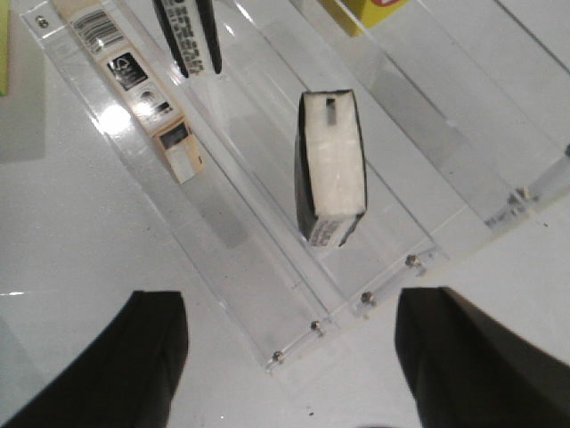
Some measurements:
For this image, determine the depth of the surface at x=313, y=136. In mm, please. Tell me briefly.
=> Around 177 millimetres.
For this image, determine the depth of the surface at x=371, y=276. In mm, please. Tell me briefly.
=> Around 317 millimetres.
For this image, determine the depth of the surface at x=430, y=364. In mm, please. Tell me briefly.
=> Around 89 millimetres.
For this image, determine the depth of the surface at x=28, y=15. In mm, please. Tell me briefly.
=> Around 360 millimetres.
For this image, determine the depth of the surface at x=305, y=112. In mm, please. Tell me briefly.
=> Around 181 millimetres.
